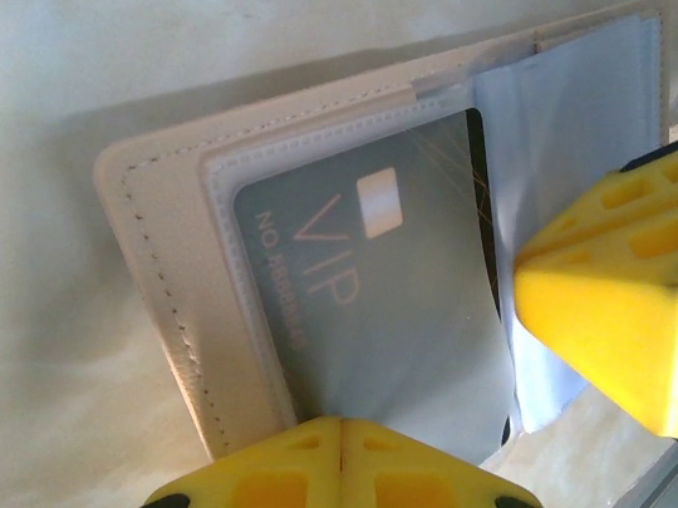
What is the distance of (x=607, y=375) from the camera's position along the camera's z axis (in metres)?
0.093

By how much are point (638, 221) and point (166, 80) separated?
90 millimetres

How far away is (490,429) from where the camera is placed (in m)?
0.125

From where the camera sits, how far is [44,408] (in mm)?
70

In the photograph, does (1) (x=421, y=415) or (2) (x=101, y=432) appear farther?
(1) (x=421, y=415)

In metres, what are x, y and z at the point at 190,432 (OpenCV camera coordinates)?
(-0.026, 0.031, 0.084)

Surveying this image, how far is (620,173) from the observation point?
0.383 feet

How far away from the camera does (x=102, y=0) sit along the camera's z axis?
68mm

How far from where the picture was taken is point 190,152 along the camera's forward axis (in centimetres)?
7.2

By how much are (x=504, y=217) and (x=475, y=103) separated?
0.026 meters

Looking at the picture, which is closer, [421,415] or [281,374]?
[281,374]

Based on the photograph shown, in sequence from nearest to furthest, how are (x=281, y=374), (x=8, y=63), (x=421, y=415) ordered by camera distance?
(x=8, y=63) < (x=281, y=374) < (x=421, y=415)

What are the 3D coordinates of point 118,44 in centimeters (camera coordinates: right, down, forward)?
(-3.1, -3.0, 7.0)

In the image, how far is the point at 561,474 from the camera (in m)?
0.159

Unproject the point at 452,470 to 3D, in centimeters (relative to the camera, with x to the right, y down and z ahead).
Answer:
(1.6, 3.1, 7.0)

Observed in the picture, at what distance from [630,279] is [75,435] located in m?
0.092

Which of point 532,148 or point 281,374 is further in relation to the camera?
point 532,148

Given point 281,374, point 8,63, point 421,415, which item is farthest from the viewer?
point 421,415

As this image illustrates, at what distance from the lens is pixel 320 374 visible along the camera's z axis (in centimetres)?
9.1

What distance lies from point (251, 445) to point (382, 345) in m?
0.033

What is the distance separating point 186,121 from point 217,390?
4.3cm

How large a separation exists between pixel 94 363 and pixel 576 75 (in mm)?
119

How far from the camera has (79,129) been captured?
6.9cm
